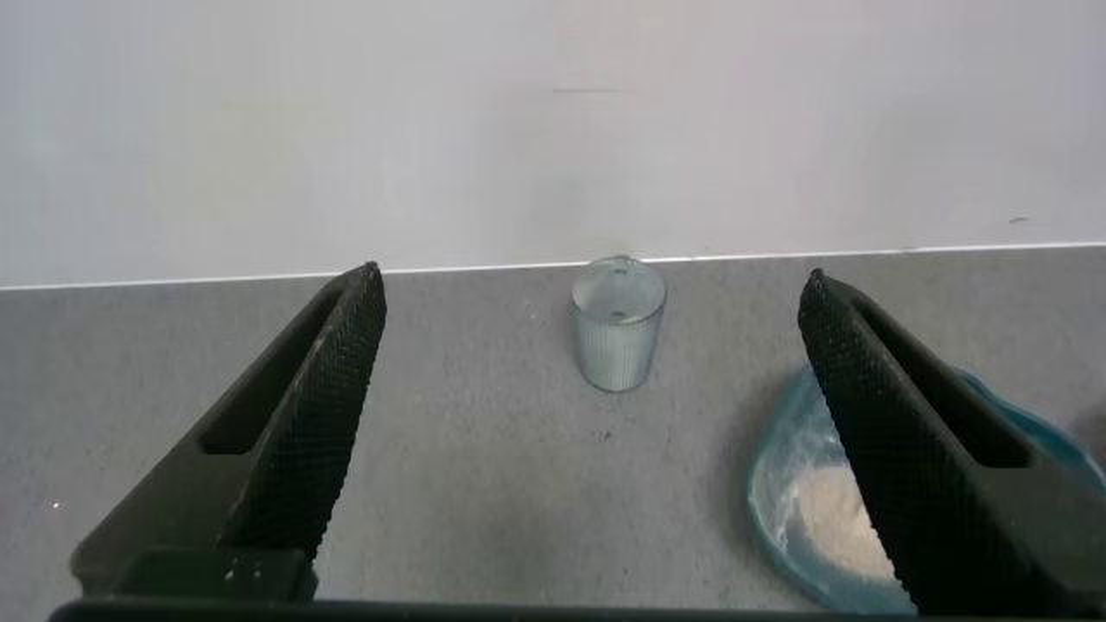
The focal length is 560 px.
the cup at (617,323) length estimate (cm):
12.8
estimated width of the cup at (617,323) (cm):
7.3
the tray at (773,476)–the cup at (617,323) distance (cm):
16.9
